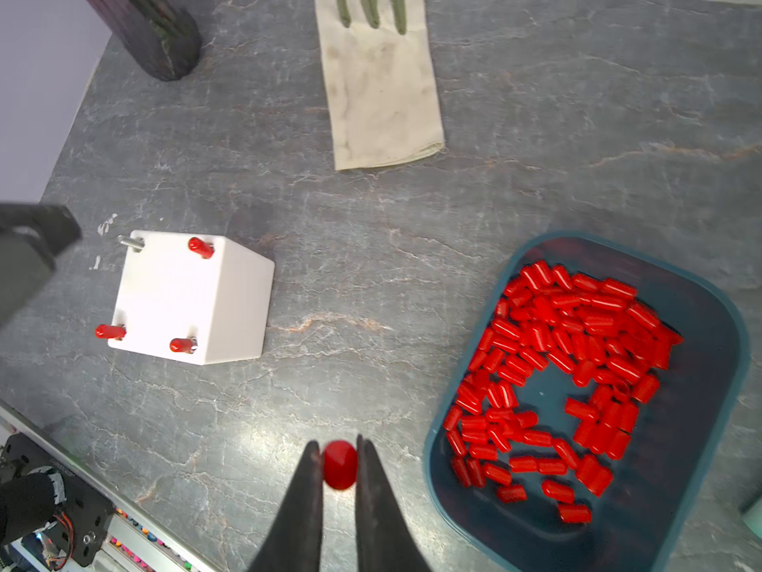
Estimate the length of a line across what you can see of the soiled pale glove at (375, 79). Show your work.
True span: about 12.7 cm
Edges: (325, 86), (433, 72)
Span in the image = sqrt((433 - 325)^2 + (86 - 72)^2) = 109 px
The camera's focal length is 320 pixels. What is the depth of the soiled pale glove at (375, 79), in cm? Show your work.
Depth = focal length * true span / span in the image = 320 * 12.7 / 109 = 37.3 cm
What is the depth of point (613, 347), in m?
0.287
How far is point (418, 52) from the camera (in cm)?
38.2
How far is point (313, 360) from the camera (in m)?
0.366
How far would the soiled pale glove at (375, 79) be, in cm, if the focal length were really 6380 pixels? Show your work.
Depth = focal length * true span / span in the image = 6380 * 12.7 / 109 = 743.4 cm
